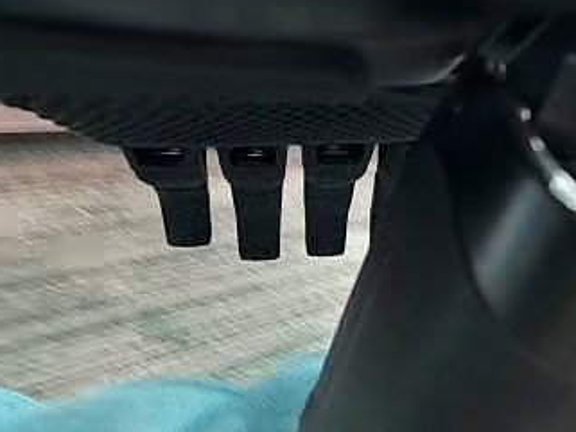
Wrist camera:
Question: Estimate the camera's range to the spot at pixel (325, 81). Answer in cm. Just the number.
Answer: 6.5

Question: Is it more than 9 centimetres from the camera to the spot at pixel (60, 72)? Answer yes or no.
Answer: No

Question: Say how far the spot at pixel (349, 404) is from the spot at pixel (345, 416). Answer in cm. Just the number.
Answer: 0.2

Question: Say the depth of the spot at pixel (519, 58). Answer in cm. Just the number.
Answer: 6.0

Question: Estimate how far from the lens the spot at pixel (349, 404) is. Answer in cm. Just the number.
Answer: 7.9

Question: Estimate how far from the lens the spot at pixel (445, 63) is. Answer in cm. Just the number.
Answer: 6.4

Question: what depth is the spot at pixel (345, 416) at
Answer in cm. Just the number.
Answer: 7.9

